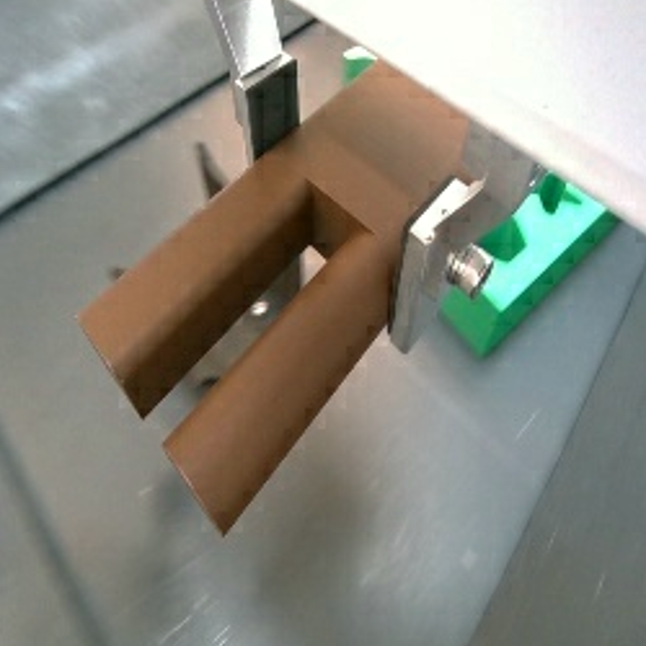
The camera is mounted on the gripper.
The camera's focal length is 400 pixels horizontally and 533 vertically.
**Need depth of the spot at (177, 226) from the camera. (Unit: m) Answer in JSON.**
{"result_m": 0.40}

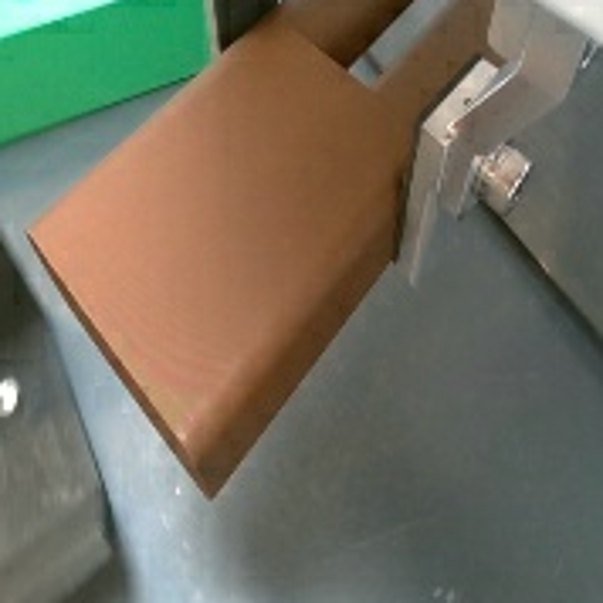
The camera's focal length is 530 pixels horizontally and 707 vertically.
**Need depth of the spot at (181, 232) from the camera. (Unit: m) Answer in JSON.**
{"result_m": 0.12}

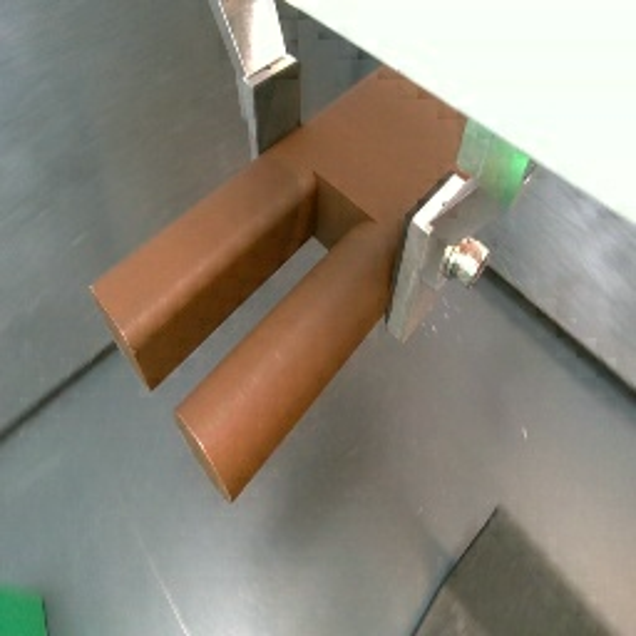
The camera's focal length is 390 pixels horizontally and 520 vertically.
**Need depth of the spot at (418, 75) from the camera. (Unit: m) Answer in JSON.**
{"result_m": 0.08}

